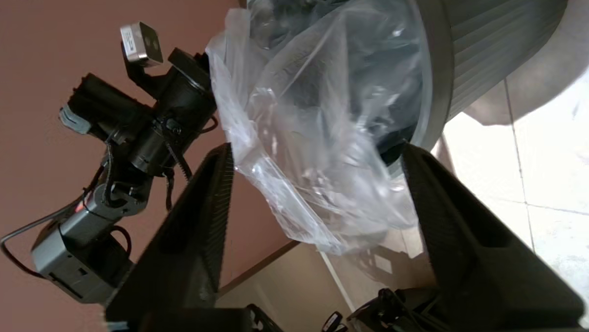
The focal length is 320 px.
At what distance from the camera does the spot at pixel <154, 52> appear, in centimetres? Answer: 35.7
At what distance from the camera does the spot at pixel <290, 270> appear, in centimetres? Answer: 126.5
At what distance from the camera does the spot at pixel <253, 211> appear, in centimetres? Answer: 96.5
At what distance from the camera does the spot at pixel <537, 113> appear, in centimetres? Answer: 42.4
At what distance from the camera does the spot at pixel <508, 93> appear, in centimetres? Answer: 44.3
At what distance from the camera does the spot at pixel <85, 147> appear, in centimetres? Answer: 74.5
